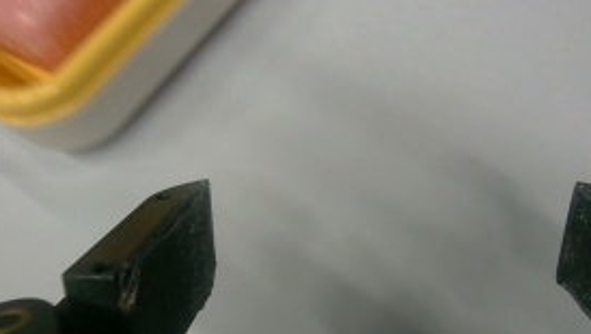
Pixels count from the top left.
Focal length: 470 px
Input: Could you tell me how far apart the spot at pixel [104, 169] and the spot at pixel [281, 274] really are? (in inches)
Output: Around 2.9 in, point to point.
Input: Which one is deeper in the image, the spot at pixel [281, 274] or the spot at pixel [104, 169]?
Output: The spot at pixel [104, 169] is further.
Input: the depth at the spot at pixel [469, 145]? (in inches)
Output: Maybe 6.1 in.
